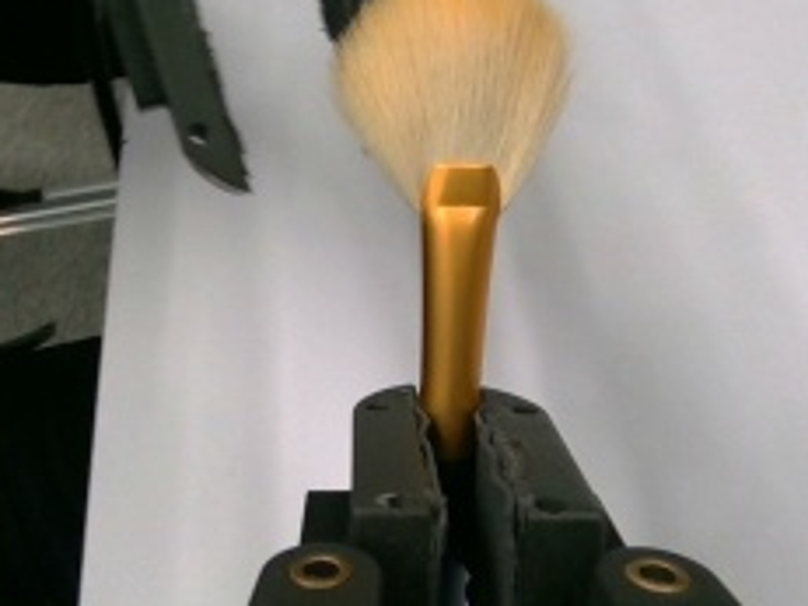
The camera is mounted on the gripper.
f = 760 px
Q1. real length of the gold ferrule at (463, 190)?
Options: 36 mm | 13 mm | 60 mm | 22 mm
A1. 36 mm

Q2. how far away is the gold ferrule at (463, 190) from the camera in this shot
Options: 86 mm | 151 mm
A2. 86 mm

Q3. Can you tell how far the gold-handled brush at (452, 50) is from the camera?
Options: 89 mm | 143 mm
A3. 89 mm

